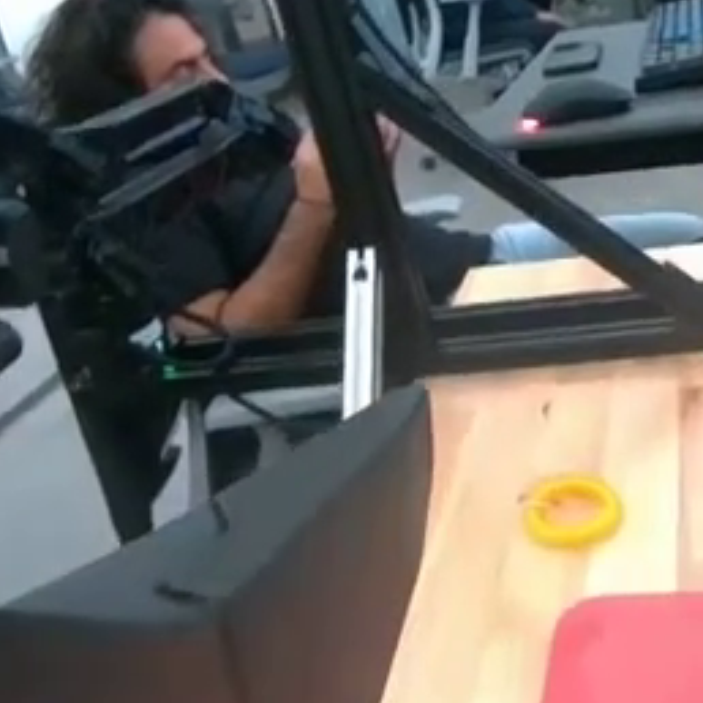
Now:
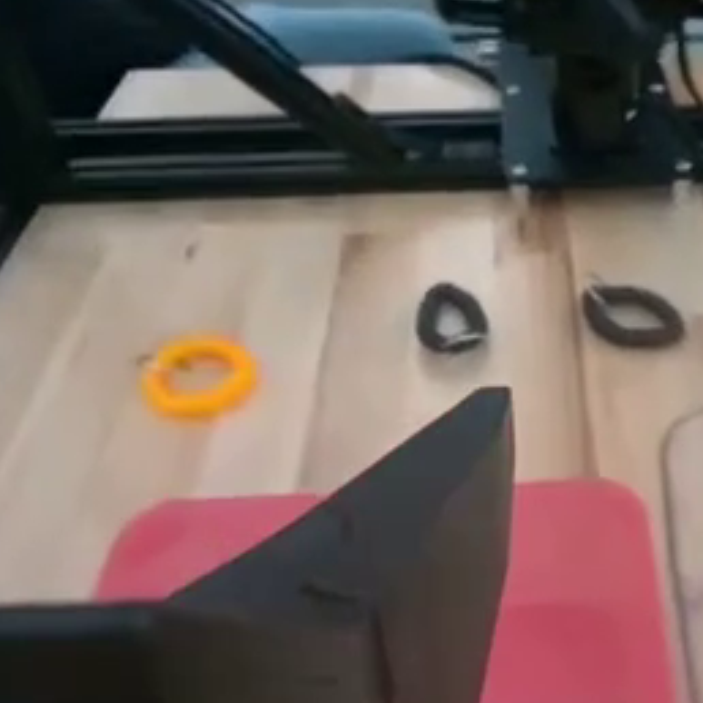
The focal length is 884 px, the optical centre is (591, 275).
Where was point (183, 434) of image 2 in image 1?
[565, 564]
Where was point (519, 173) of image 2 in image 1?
out of view
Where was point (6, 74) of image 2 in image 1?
[402, 268]
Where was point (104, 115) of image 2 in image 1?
[465, 302]
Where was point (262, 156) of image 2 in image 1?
[605, 324]
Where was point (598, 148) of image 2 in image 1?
out of view
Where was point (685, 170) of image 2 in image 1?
out of view
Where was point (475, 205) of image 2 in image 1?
out of view
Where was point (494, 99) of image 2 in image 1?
out of view
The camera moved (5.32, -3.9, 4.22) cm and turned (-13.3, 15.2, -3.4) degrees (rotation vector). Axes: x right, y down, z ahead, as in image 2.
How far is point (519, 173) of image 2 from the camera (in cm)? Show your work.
Match in image 1: out of view, so can't triangulate
Estimated depth: about 56.3 cm
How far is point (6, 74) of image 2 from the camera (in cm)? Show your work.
Match in image 1: (402, 268)
Lens distortion: too large to triangulate
Estimated depth: about 50.9 cm
